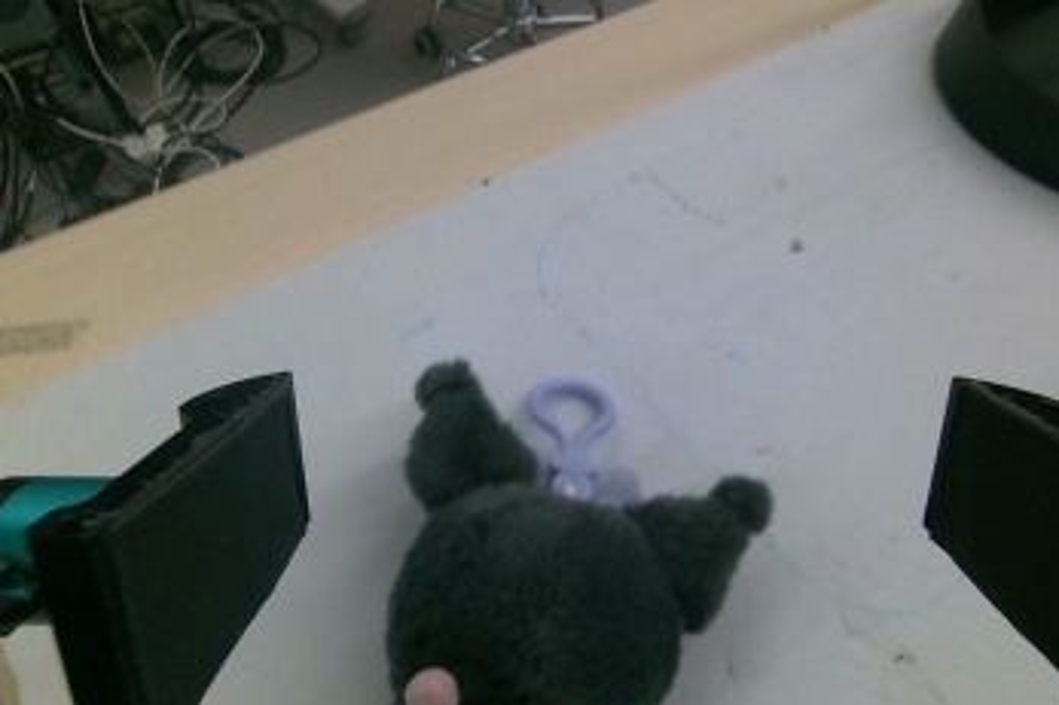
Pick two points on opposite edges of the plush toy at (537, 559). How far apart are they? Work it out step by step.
Real span ≈ 7.5 cm
Edges: (412, 544), (727, 583)
Span in pixels = √((727 - 412)² + (583 - 544)²) = 317 px
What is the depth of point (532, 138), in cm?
30.0
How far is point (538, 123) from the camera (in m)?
0.305
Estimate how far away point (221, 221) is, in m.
0.267
